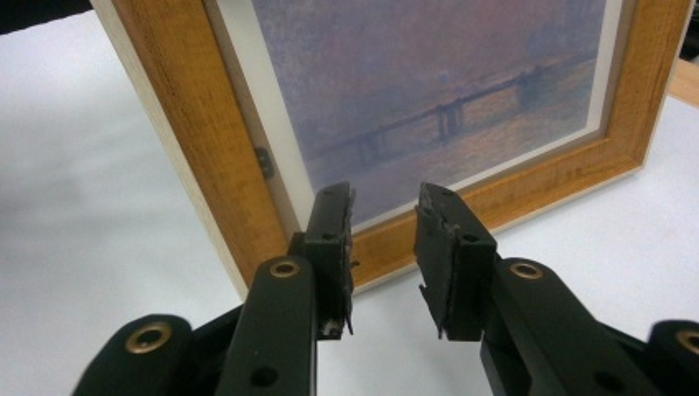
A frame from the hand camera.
Judging from the image, how far is the surface at (25, 284) from the surface at (577, 170) in metres? Just the number.
0.322
Judging from the image, how far is the surface at (605, 40) from the surface at (536, 309) in metres? Just the number.
0.174
Judging from the image, how far is the surface at (543, 202) from the surface at (422, 251) in metres? Just the number.
0.137
which is nearer, the surface at (126, 17) or the surface at (543, 202)
surface at (126, 17)
